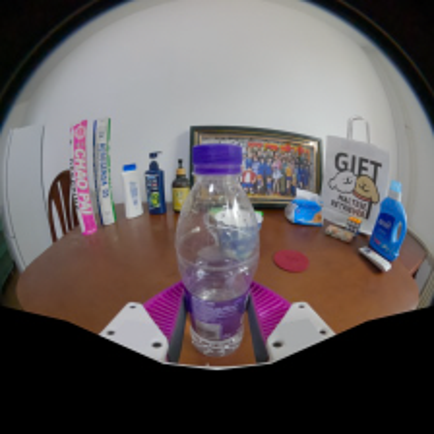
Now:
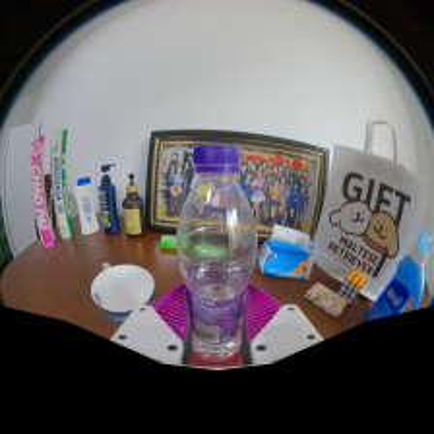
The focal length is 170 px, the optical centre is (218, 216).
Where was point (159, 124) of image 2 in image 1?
[192, 121]
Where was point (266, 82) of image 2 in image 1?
[273, 89]
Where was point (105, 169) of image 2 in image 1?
[153, 156]
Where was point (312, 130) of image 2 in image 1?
[308, 125]
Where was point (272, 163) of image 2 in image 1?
[283, 150]
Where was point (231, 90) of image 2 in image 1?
[248, 95]
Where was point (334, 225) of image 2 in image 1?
[332, 188]
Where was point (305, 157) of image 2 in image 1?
[305, 145]
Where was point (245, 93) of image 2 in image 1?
[259, 99]
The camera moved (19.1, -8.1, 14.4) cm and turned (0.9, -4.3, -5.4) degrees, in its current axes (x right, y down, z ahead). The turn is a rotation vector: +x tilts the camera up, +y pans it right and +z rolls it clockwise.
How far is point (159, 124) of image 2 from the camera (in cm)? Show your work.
Match in image 1: (192, 121)
Lens distortion: too large to triangulate
Depth by eye ≈ 53.4 cm
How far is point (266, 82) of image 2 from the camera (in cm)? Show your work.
Match in image 1: (273, 89)
Lens distortion: too large to triangulate
Depth by eye ≈ 44.3 cm
